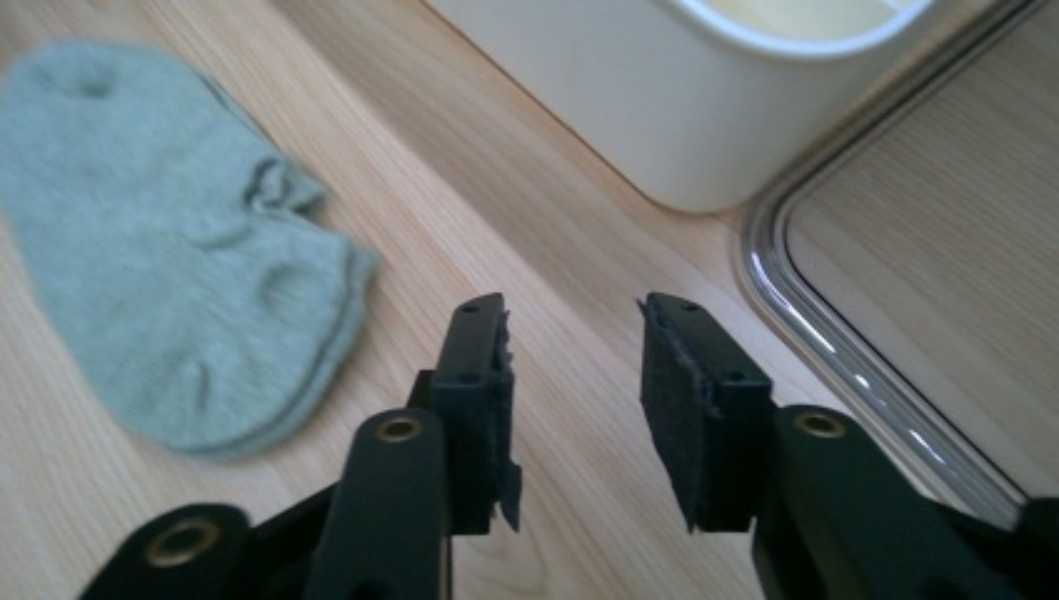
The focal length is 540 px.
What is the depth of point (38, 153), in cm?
17.4
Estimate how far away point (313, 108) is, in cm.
19.1
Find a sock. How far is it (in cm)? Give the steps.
Position in the image: (201, 291)
Edges: (55, 324), (278, 151)
Size in the image = √((278 - 55)² + (324 - 151)²) = 282 px
Actual size ≈ 8.4 cm
Distance = focal length · actual size / size in the image = 540 · 8.4 / 282 = 16.1 cm
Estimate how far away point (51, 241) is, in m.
0.17
